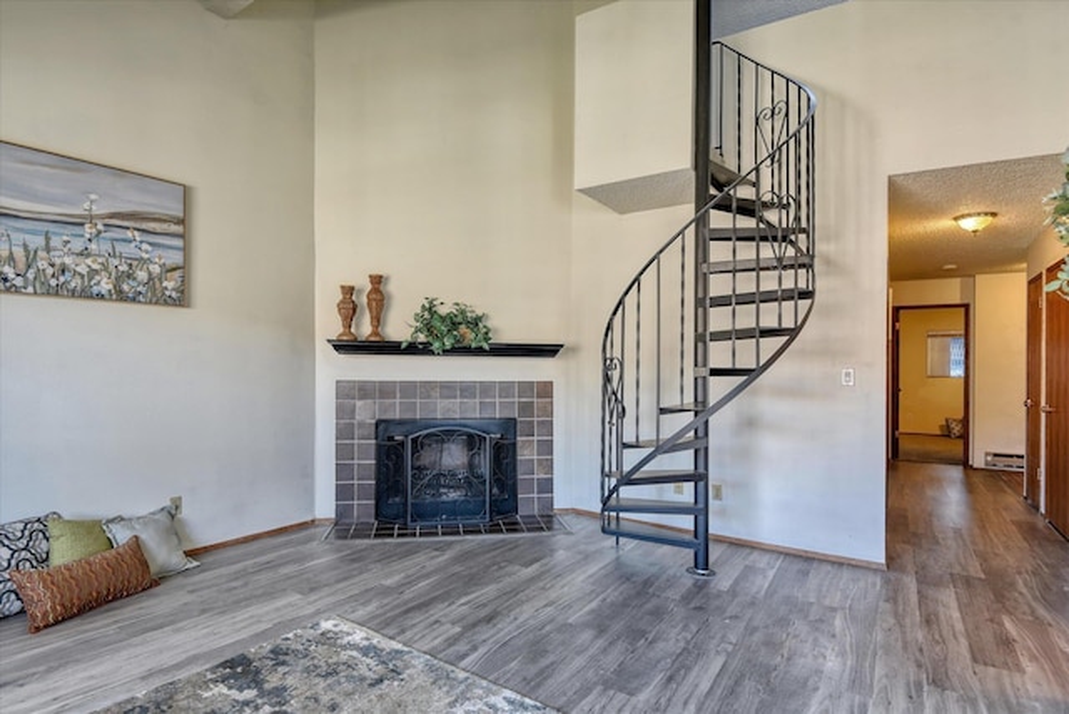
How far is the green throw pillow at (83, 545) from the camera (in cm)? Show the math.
Endpoints: (48, 542), (111, 542)
True span: about 32.7 cm
Apparent span = 111 - 48 = 63 px
Focal length: about 560 px
Depth = focal length * true span / apparent span = 560 * 32.7 / 63 = 290.7 cm
